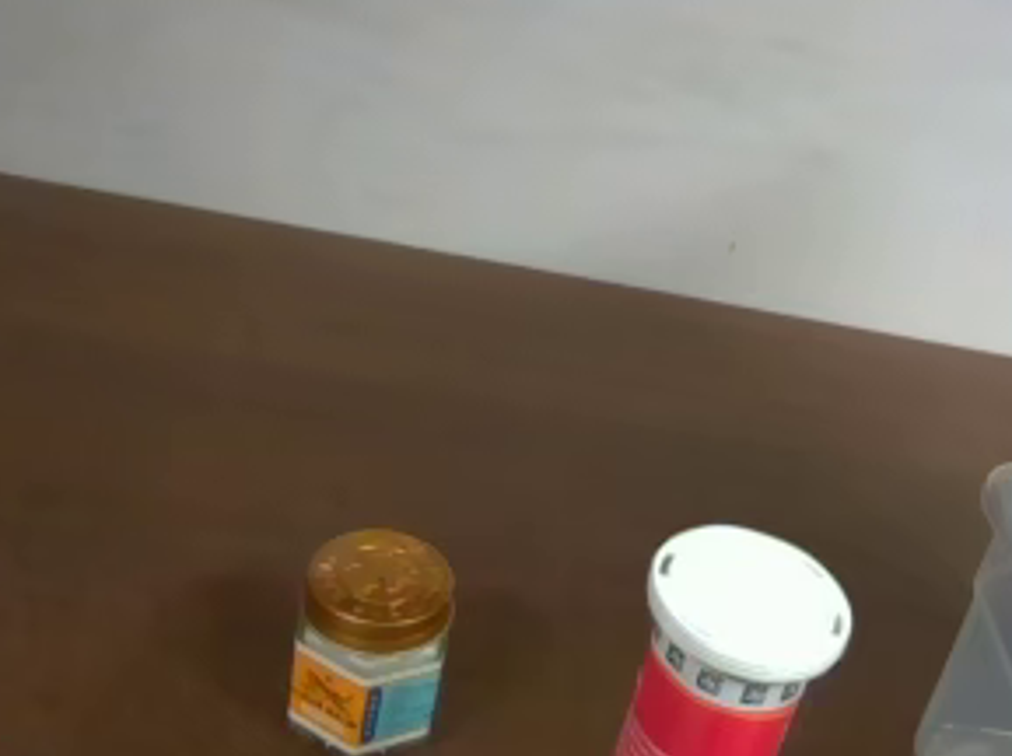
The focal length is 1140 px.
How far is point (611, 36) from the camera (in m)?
0.57
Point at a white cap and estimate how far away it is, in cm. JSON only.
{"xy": [744, 600], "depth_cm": 18.1}
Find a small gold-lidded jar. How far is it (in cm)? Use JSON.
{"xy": [379, 575], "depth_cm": 30.0}
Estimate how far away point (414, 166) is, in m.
0.60
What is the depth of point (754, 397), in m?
0.56
